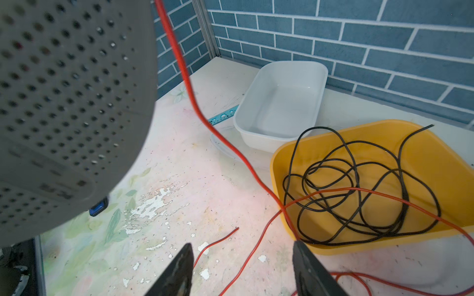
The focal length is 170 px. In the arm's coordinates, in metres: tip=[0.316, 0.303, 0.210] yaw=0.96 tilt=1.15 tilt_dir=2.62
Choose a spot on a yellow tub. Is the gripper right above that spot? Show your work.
Yellow tub: at (423, 158)
Spot straight below the gripper: (267, 278)
Gap right in the picture ≈ 0.257 m
Gap up in the picture ≈ 0.133 m
Picture right, in the arm's axes = (cos(yaw), sin(yaw)) = (cos(0.96), sin(0.96)) = (0.574, 0.819)
Picture up, in the arm's axes = (-sin(yaw), cos(yaw)) = (-0.819, 0.574)
Move = gap right × picture right + gap up × picture up = 0.257 × (0.574, 0.819) + 0.133 × (-0.819, 0.574) = (0.039, 0.287) m
Goal = tip + move = (0.316, 0.303) + (0.039, 0.287) = (0.355, 0.590) m
Length of the move = √(0.039² + 0.287²) = 0.290 m
Lined up (within 0.02 m)? 0.290 ≥ 0.02, so no
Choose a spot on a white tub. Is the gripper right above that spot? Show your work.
White tub: at (282, 102)
Spot straight below the gripper: (267, 278)
Gap right in the picture ≈ 0.080 m
Gap up in the picture ≈ 0.356 m
Picture right, in the arm's axes = (cos(yaw), sin(yaw)) = (cos(0.96), sin(0.96)) = (0.574, 0.819)
Picture up, in the arm's axes = (-sin(yaw), cos(yaw)) = (-0.819, 0.574)
Move = gap right × picture right + gap up × picture up = 0.080 × (0.574, 0.819) + 0.356 × (-0.819, 0.574) = (-0.246, 0.270) m
Goal = tip + move = (0.316, 0.303) + (-0.246, 0.270) = (0.070, 0.573) m
Length of the move = √((-0.246)² + 0.270²) = 0.365 m
Lined up (within 0.02 m)? 0.365 ≥ 0.02, so no
